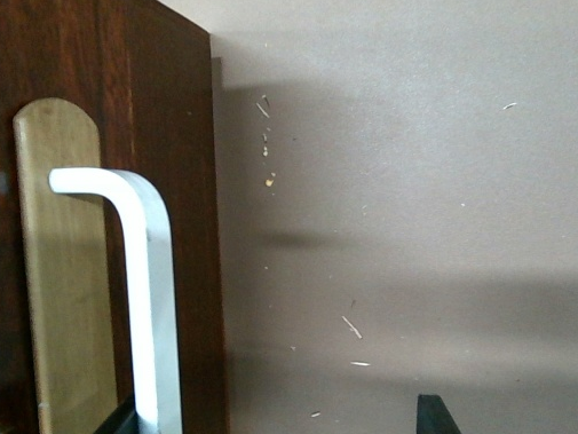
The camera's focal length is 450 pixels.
**Please tell me the depth of the surface at 349,239 as seen from the camera. (Unit: inches)**
10.2

**Please tell me the depth of the surface at 93,395 as seen from the camera. (Unit: inches)**
6.1

**Please tell me the depth of the surface at 482,415 as seen from the camera. (Unit: inches)**
9.4

**Please tell me the depth of the surface at 313,391 as seen from the camera. (Unit: inches)**
10.9

**Please tell me the depth of the surface at 460,415 as seen from the camera. (Unit: inches)**
9.5

